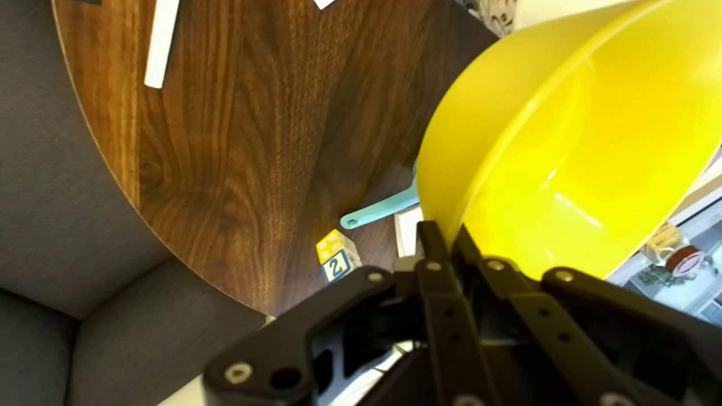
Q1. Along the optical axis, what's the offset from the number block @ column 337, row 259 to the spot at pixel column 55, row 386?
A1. 70.1 cm.

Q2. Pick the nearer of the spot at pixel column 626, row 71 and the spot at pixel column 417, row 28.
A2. The spot at pixel column 626, row 71.

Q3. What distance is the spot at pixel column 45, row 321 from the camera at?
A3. 113.2 cm.

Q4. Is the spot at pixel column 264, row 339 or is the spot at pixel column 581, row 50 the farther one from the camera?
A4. The spot at pixel column 581, row 50.

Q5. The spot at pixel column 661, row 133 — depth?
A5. 21.9 cm.

